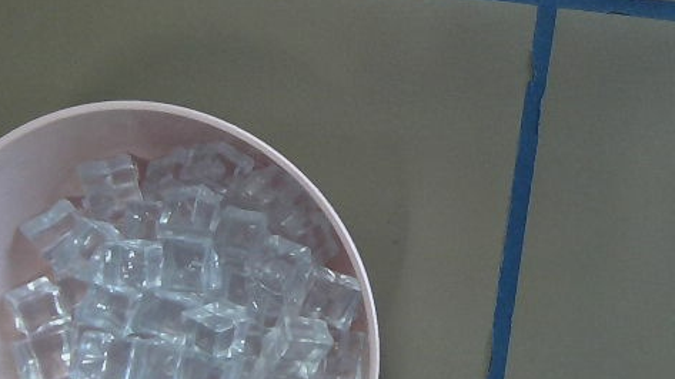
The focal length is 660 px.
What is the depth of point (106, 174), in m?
0.315
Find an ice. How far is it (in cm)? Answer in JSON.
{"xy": [34, 302], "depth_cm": 31.9}
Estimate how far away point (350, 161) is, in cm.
35.4
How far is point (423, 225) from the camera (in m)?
0.353
